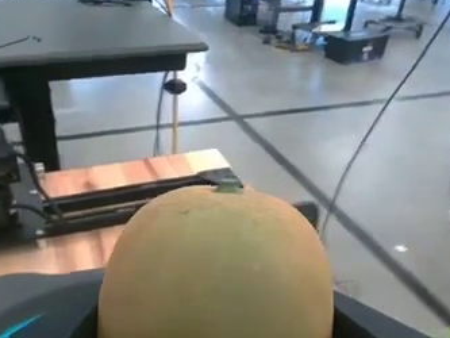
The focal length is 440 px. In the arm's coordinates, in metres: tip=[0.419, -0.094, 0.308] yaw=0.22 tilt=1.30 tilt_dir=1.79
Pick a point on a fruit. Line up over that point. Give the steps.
Fruit: pixel (215, 335)
Where the gripper would land: (216, 300)
Error right in the image ≈ -0.004 m
Error up in the image ≈ -0.027 m
Image right, in the arm's axes = (cos(yaw), sin(yaw)) = (cos(0.22), sin(0.22)) = (0.976, 0.218)
Image up, in the arm's axes = (-sin(yaw), cos(yaw)) = (-0.218, 0.976)
Move = error right * image right + error up * image up = -0.004 * (0.976, 0.218) + (-0.027) * (-0.218, 0.976) = (0.002, -0.027) m
New position = tip + move = (0.419, -0.094) + (0.002, -0.027) = (0.421, -0.121) m
Distance to move = sqrt(0.002^2 + (-0.027)^2) = 0.027 m
Lined up before moving (within 0.02 m)? 0.027 >= 0.02, so no
